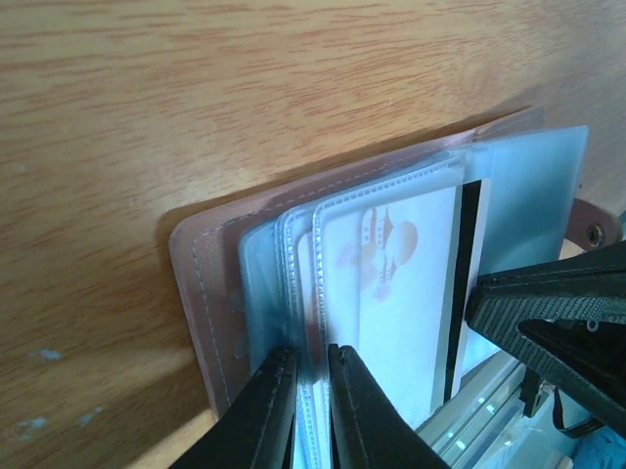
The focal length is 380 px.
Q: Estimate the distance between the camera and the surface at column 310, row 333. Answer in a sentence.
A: I'd say 4 inches.
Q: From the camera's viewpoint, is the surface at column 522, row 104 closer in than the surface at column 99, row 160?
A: no
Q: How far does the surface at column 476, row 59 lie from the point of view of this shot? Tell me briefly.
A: Looks like 5 inches.
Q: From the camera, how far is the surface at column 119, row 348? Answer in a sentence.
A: The surface at column 119, row 348 sits about 3 inches away.
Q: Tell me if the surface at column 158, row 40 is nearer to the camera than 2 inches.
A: no
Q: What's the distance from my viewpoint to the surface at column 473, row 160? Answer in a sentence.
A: I'd estimate 5 inches.
